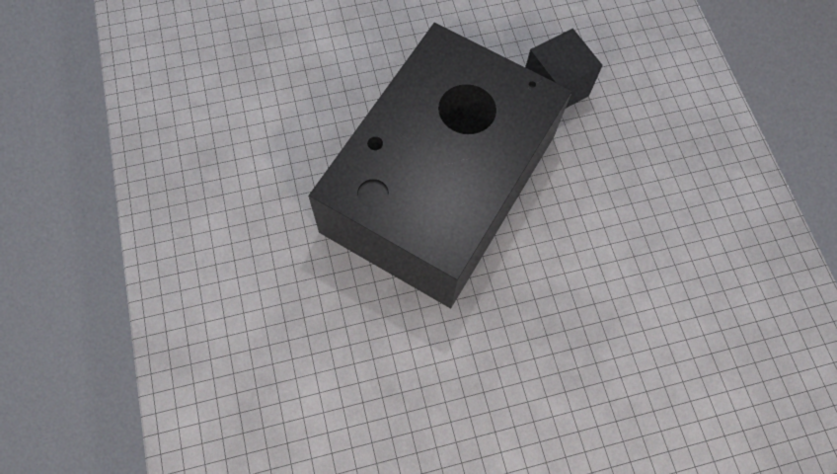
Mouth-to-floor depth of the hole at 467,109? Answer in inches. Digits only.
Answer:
2
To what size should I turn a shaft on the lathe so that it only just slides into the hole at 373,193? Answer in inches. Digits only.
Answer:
1
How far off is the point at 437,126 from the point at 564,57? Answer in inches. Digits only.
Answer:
6
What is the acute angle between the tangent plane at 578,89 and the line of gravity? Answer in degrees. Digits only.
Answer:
0
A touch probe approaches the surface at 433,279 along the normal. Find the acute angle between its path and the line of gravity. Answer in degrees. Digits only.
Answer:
90
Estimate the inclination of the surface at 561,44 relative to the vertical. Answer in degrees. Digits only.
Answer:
90
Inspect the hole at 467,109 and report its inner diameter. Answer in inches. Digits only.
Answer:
2
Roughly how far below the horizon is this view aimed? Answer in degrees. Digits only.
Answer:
68
